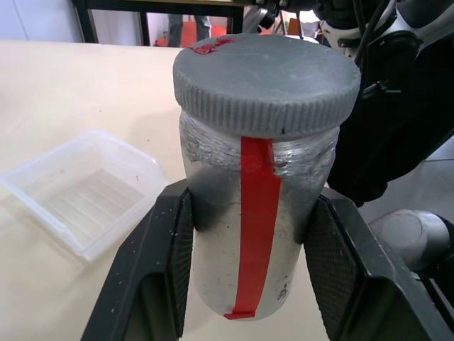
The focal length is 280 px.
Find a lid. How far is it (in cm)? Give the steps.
Location: (254, 85)
Edge pixels: (174, 80), (357, 92)
Size in pixels = √((357 − 174)² + (92 − 80)²) = 183 px
True size ≈ 4.3 cm
Distance = focal length × true size / size in pixels = 280 × 4.3 / 183 = 6.6 cm
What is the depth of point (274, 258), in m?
0.09
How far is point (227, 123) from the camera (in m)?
0.06
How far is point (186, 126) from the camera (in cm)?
7.2
